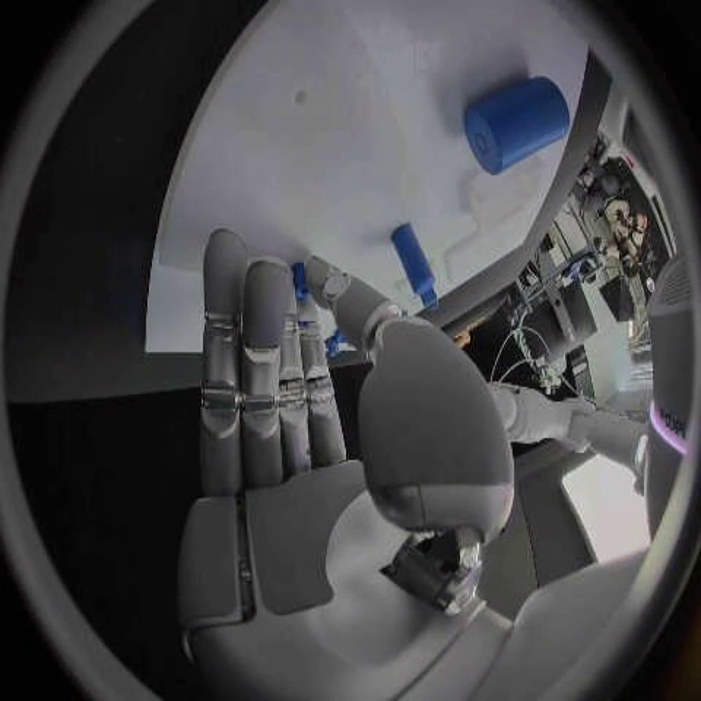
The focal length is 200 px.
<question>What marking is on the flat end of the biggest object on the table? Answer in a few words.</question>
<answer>A small circle</answer>
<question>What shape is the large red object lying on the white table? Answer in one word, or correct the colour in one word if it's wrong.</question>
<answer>Blue</answer>
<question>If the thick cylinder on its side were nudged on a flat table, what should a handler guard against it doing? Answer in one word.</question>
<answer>Rolling</answer>
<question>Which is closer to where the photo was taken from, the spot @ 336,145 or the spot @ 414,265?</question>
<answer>The spot @ 336,145</answer>
